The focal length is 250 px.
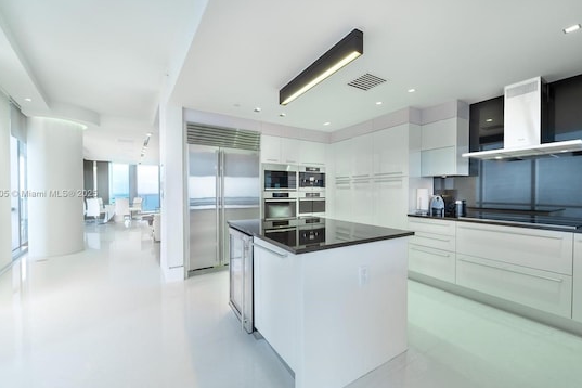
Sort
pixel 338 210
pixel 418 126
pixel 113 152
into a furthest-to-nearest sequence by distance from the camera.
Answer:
pixel 113 152
pixel 338 210
pixel 418 126

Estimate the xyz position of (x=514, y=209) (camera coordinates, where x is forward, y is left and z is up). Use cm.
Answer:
(299, -283, -20)

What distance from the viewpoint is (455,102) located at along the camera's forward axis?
325 centimetres

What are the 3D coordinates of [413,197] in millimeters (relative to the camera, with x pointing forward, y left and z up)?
(3604, -1831, -54)

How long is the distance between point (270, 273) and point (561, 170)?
338 centimetres

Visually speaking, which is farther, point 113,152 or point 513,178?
point 113,152

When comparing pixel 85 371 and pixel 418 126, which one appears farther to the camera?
pixel 418 126

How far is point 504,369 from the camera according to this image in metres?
1.69

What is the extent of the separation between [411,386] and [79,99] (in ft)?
20.3

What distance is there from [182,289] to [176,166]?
172cm

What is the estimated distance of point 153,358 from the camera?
1.97 meters

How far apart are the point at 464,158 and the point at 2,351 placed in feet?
16.8

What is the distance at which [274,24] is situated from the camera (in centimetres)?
185

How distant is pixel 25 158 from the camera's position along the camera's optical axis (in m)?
5.34

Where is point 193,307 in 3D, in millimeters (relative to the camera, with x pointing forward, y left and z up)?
(2835, 1059, -1247)

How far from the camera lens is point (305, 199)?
4.86m

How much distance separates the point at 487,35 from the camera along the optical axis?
1895mm

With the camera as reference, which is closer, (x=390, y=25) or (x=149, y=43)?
(x=390, y=25)

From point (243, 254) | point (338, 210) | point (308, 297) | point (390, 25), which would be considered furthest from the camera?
point (338, 210)

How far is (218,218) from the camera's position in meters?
4.12

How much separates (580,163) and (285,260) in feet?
10.9

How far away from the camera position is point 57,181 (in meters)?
5.20

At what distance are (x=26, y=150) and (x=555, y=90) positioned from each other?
8477 mm
